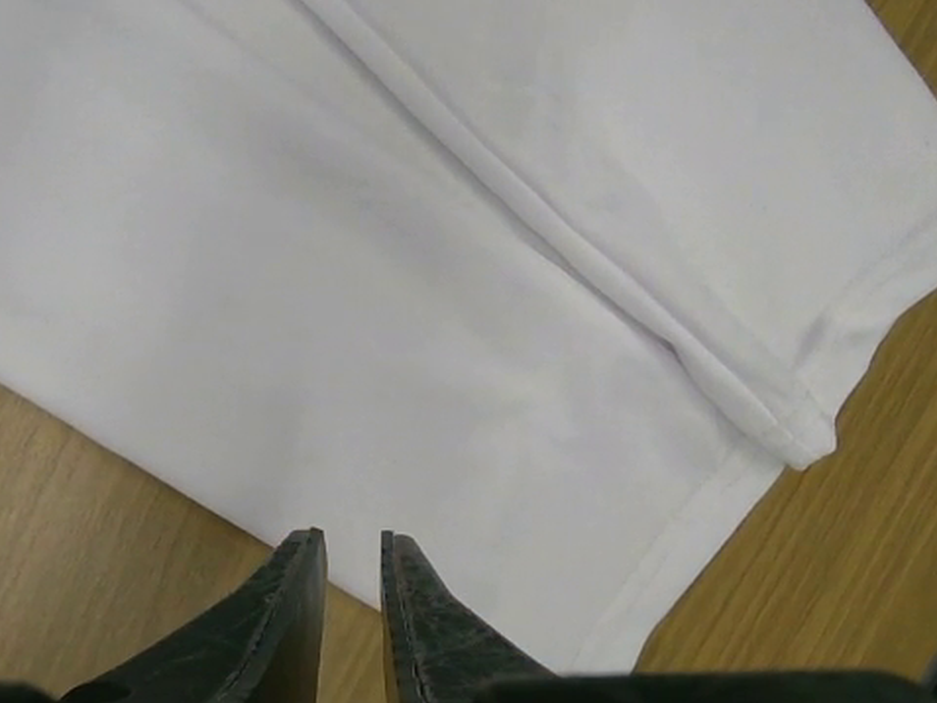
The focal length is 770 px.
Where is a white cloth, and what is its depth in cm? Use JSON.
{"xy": [136, 195], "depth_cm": 18.5}
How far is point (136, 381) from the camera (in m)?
0.194
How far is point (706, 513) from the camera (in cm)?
23.9
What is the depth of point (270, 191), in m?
0.192
